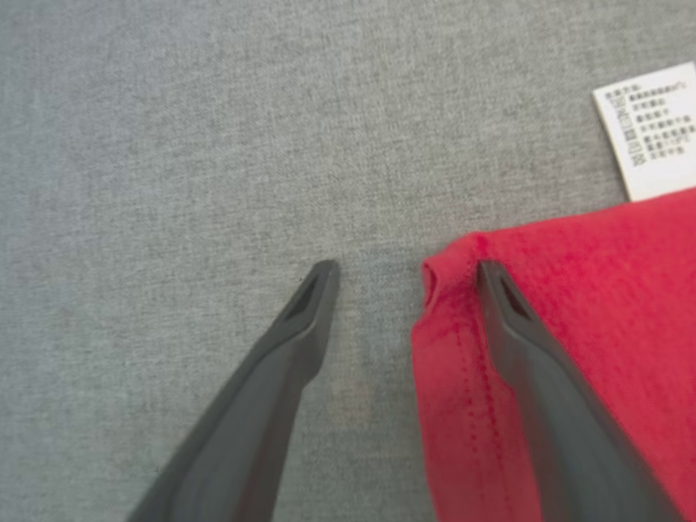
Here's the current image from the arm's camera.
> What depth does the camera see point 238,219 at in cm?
Roughly 11.2 centimeters.
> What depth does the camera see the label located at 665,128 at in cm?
Roughly 8.0 centimeters.
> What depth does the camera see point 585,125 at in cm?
Roughly 8.7 centimeters.
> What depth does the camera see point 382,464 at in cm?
Roughly 9.8 centimeters.
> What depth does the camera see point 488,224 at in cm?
Roughly 9.2 centimeters.
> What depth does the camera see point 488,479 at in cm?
Roughly 9.0 centimeters.
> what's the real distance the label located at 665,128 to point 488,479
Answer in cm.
Roughly 10.1 centimeters.
